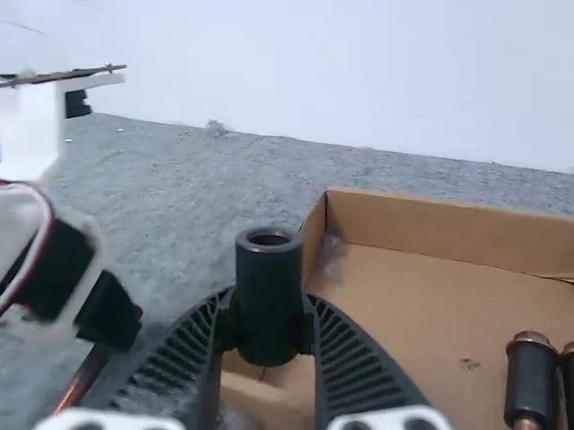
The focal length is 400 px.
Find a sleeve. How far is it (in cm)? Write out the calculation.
Pixel: (267, 290)
Endpoints: (231, 299), (302, 293)
Span in pixels = √((302 − 231)² + (299 − 293)²) = 71 px
Real span ≈ 2.0 cm
Depth = focal length × real span ÷ span in pixels = 400 × 2.0 ÷ 71 = 11.3 cm
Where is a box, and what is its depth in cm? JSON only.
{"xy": [430, 296], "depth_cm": 23.7}
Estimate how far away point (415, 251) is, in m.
0.27
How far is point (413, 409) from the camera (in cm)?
7.4
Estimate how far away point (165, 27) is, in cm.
46.8
